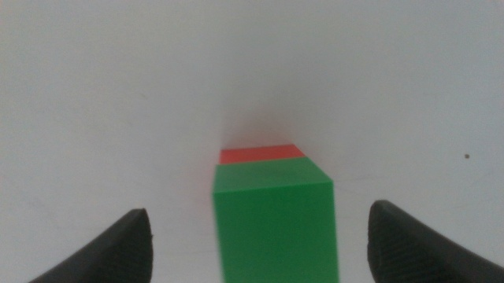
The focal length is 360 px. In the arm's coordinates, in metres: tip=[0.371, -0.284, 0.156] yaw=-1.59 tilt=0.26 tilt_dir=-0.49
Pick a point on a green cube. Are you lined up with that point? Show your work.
Green cube: pixel (273, 200)
Going straight down, the gripper lands at: (257, 217)
Gap right in the image ≈ 0.006 m
Gap up in the image ≈ 0.006 m
Image right, in the arm's axes = (cos(yaw), sin(yaw)) = (cos(-1.59), sin(-1.59)) = (-0.019, -1.000)
Image up, in the arm's axes = (-sin(yaw), cos(yaw)) = (1.000, -0.019)
Move = gap right × image right + gap up × image up = 0.006 × (-0.019, -1.000) + 0.006 × (1.000, -0.019) = (0.006, -0.006) m
Goal = tip + move = (0.371, -0.284) + (0.006, -0.006) = (0.377, -0.290) m
Length of the move = √(0.006² + (-0.006)²) = 0.008 m
Lined up (within 0.02 m)? 0.008 < 0.02, so yes
